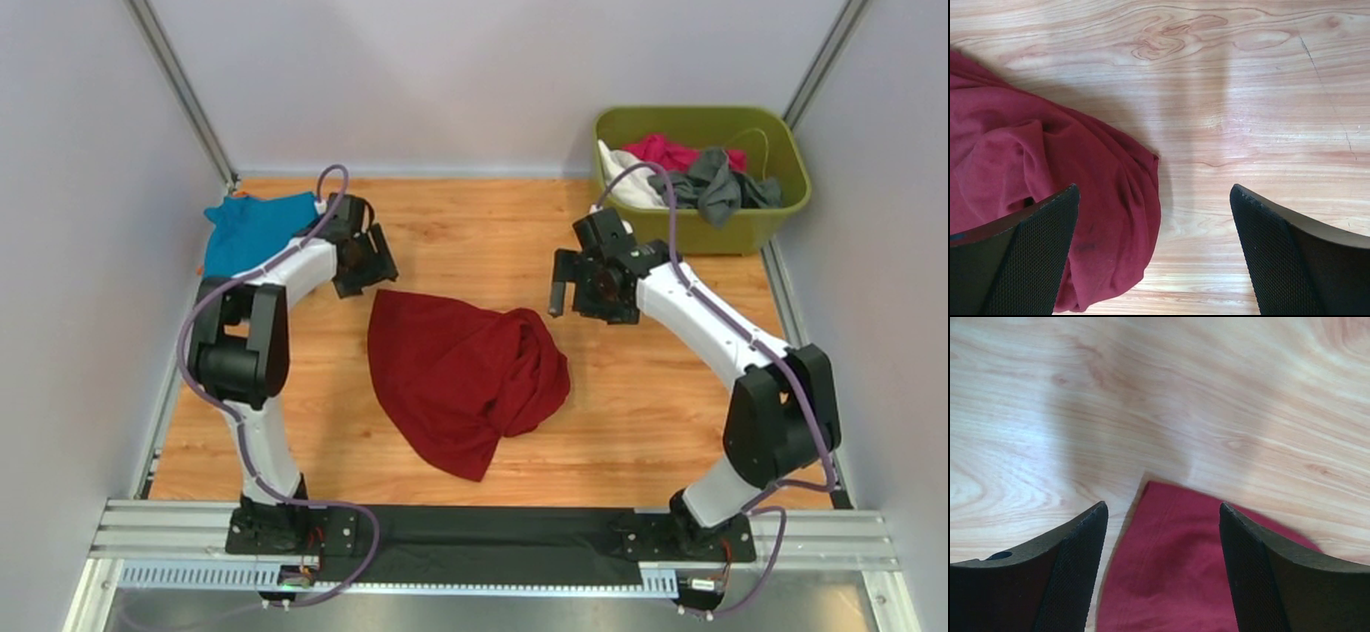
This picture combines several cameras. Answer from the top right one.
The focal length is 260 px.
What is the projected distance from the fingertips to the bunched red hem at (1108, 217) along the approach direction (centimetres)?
approximately 1.1 centimetres
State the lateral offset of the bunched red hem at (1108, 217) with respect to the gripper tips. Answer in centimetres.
left: 3.7 centimetres
